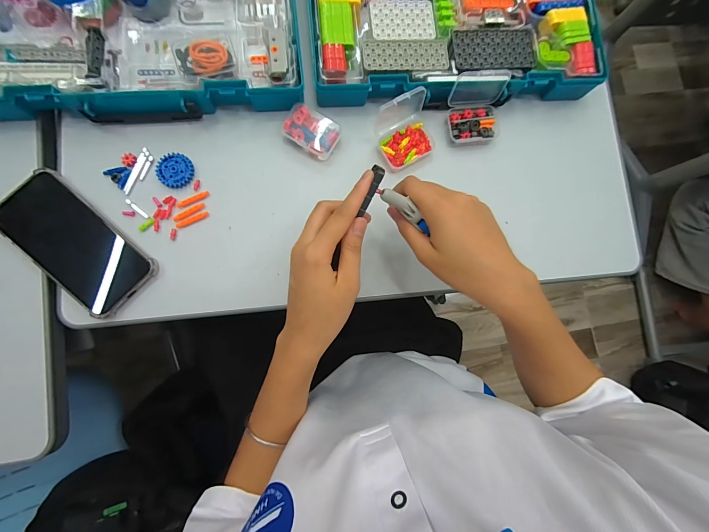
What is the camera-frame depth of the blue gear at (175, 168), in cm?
35.7
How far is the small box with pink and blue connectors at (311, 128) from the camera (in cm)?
37.3
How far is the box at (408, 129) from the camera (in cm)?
36.2
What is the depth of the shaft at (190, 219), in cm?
35.5
